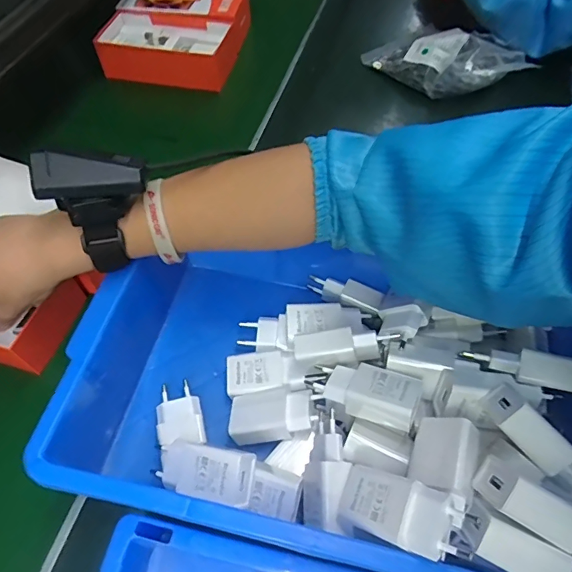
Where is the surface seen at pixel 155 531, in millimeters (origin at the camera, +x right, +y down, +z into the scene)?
(-82, 156, 292)

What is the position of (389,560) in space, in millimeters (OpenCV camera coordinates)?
(58, 155, 260)

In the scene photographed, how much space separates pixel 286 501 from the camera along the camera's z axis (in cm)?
31.9

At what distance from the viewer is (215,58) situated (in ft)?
2.02

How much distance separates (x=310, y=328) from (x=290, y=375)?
0.04 m

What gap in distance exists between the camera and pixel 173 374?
410 millimetres

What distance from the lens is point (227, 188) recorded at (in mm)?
335

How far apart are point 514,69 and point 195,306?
1.706 feet

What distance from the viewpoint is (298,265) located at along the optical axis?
43.9 cm

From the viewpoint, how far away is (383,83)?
63.5cm

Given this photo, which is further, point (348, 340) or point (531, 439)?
point (348, 340)

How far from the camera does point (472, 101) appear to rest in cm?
62.7

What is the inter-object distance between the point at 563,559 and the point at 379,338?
0.17 metres

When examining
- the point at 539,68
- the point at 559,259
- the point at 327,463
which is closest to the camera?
the point at 559,259

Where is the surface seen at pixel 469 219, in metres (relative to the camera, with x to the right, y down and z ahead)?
(0.100, -0.036, 0.250)

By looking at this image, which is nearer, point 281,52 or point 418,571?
point 418,571

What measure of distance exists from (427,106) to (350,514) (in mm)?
546

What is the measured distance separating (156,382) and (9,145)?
46.8 centimetres

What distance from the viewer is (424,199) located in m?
0.27

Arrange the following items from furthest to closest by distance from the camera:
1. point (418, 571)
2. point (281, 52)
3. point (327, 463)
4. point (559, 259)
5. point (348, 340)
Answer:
point (281, 52) > point (348, 340) > point (327, 463) > point (418, 571) > point (559, 259)

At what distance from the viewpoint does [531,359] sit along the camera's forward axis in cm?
31.2

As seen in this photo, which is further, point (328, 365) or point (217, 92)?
point (217, 92)

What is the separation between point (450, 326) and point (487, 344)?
30 millimetres
